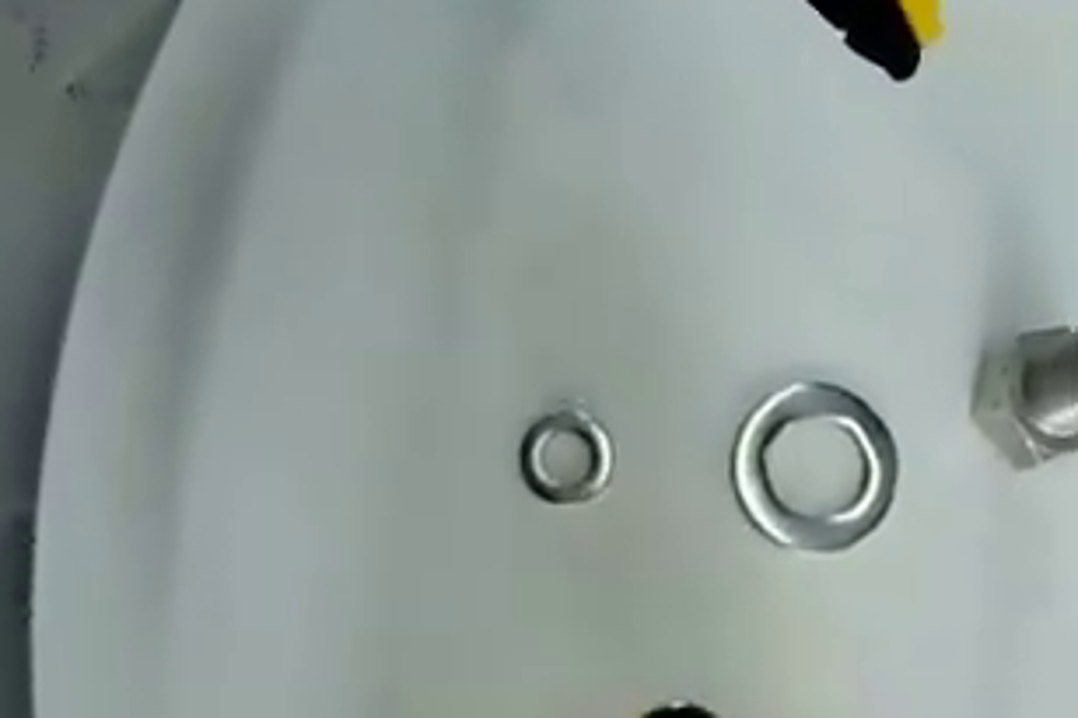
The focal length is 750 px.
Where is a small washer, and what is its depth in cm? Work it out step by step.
Position in the image: (572, 422)
Edges: (539, 418), (592, 496)
Apparent size = √((592 − 539)² + (496 − 418)²) = 94 px
Real size ≈ 1.9 cm
Depth = focal length × real size / apparent size = 750 × 1.9 / 94 = 15.2 cm
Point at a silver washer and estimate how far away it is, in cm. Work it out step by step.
Position in the image: (806, 401)
Edges: (756, 410), (873, 526)
Apparent size = √((873 − 756)² + (526 − 410)²) = 165 px
Real size ≈ 3.4 cm
Depth = focal length × real size / apparent size = 750 × 3.4 / 165 = 15.5 cm
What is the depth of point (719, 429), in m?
0.153
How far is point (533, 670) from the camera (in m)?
0.142
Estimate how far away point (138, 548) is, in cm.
14.5
